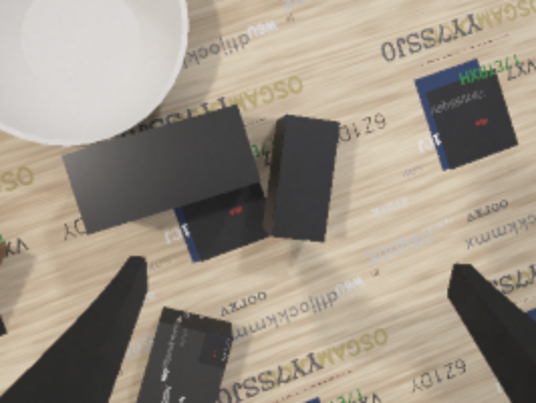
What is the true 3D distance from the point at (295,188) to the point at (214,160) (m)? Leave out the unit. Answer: 0.051
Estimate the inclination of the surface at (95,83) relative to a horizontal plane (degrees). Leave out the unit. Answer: 1
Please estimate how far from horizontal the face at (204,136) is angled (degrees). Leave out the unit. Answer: 0
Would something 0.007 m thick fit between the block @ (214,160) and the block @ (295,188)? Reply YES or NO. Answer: YES
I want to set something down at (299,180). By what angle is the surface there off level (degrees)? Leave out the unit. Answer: 0
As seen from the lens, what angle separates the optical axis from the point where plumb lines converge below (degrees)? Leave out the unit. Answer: 9
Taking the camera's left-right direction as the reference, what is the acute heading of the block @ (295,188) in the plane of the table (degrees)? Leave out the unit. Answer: 83
